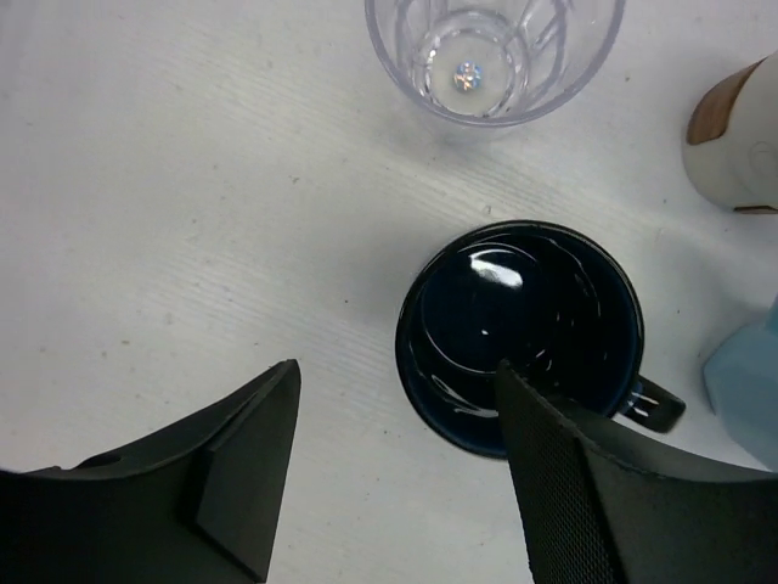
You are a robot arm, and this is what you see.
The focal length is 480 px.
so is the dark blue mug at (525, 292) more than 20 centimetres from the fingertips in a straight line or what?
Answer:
no
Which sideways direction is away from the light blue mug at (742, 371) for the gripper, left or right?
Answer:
left
